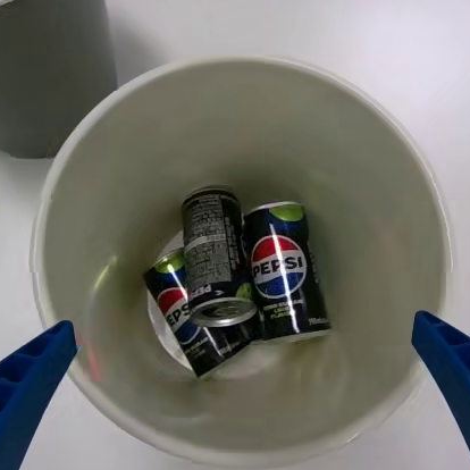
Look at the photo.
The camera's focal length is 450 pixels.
Of the can near 284,271 and the green bin near 110,404, the camera is farther from the can.
Measured across, the green bin near 110,404 comes to 20.4 cm.
